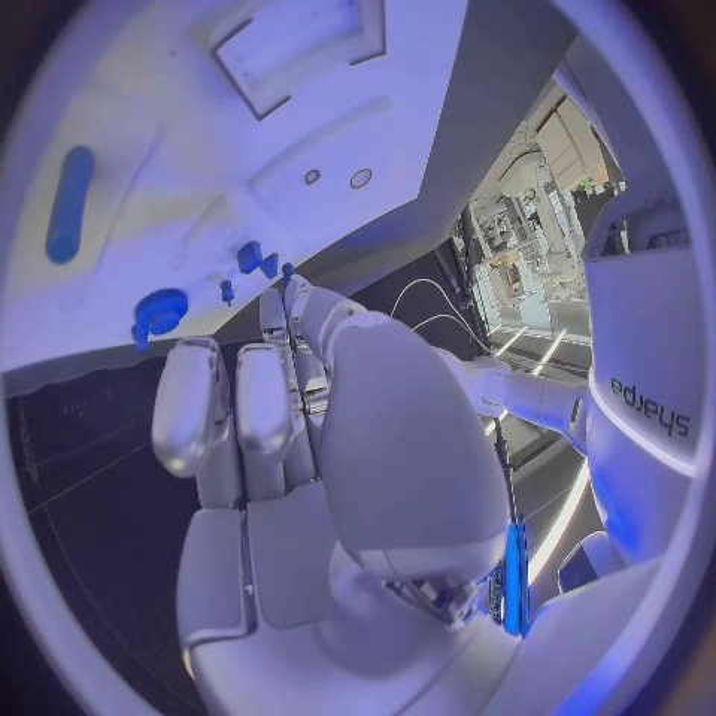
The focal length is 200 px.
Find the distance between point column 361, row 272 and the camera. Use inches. 18.9 in
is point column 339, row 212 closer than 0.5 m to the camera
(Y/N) Y
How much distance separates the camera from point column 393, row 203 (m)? 0.236 m
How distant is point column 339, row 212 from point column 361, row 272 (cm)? 28.4 cm
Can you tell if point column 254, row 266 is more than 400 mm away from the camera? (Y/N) N
